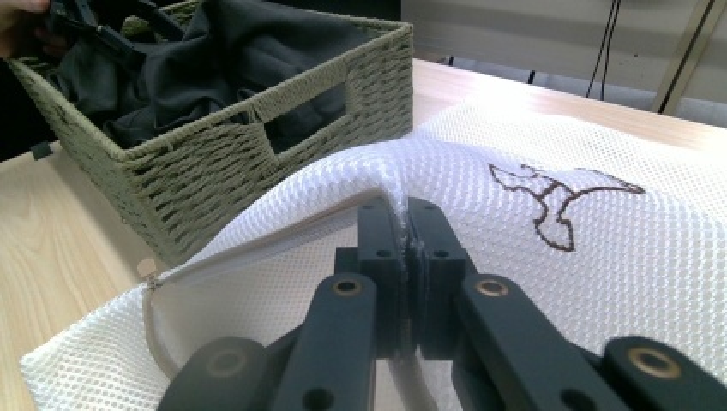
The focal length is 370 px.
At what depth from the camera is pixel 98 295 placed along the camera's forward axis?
28.5 centimetres

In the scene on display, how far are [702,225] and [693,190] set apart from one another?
16.9 centimetres

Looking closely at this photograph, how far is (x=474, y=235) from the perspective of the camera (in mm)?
156

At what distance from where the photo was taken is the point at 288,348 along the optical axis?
2.49 inches

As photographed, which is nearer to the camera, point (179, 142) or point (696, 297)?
point (696, 297)

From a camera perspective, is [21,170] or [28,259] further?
[21,170]

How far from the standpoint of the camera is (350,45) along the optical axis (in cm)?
36.5

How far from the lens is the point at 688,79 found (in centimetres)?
114.2

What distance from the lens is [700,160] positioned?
304 millimetres

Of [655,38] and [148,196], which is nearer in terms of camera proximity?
[148,196]

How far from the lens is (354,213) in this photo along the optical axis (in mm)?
136

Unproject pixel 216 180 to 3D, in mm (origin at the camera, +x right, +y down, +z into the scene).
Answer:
(-98, -16, 250)

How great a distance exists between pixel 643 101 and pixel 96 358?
1.565 m

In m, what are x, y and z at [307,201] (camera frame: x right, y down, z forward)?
(-0.021, -0.001, 0.144)

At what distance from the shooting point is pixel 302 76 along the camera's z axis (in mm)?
265

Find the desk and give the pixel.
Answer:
(76, 249)

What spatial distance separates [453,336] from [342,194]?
0.072 m

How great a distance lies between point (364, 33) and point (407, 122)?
3.78 inches
